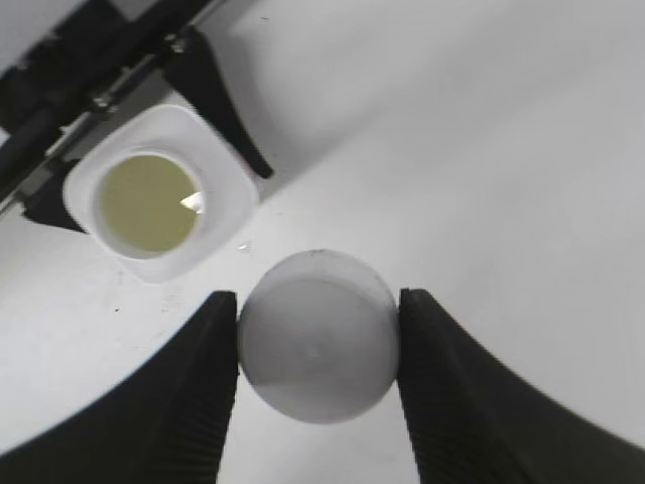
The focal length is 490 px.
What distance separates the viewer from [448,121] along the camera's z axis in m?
0.273

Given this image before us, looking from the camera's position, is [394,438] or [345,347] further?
[394,438]

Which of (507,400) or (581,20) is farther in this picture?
(581,20)

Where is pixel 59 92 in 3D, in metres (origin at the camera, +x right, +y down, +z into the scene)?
(-0.094, -0.047, 0.178)

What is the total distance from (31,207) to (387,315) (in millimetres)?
161

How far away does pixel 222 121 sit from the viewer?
22.0cm

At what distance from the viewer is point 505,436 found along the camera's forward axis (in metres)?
0.065

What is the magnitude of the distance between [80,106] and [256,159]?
0.076m

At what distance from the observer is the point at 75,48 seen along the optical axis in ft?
0.583

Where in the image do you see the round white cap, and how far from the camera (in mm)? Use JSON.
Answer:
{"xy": [317, 349], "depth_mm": 111}

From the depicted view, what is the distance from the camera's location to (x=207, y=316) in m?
0.102

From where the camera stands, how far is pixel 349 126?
27.2cm

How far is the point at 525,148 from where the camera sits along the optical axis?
27.7cm

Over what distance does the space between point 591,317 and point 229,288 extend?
8.45 inches

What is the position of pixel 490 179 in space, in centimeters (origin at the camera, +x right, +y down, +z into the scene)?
(9.3, -2.4, 28.0)

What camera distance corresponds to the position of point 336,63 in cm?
26.5

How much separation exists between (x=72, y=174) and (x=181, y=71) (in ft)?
0.201

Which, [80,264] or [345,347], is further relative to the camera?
[80,264]
